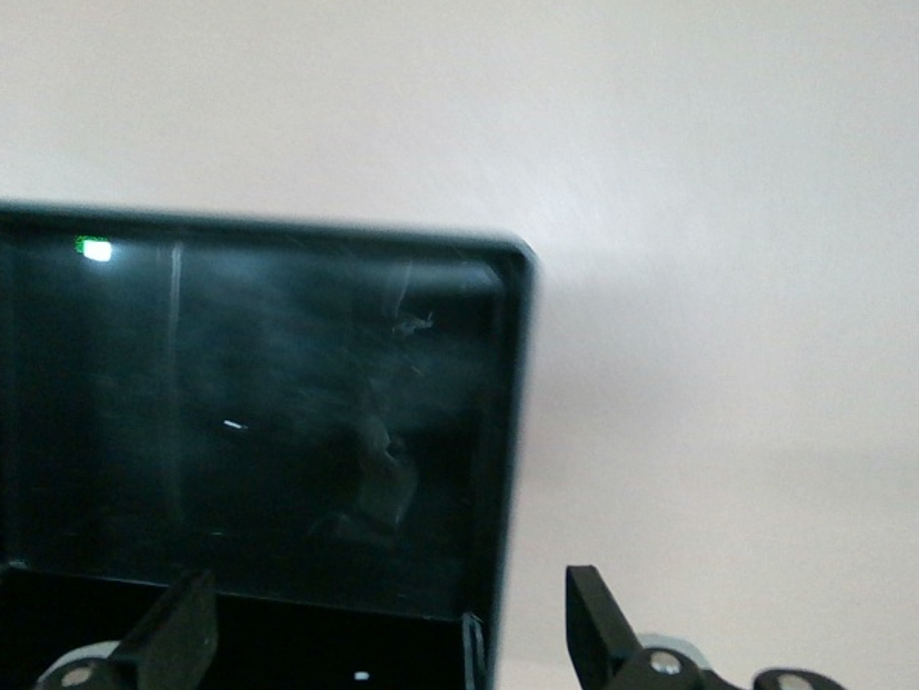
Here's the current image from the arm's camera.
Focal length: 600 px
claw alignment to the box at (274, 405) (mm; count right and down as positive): (-77, -13)
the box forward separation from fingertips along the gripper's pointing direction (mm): 184
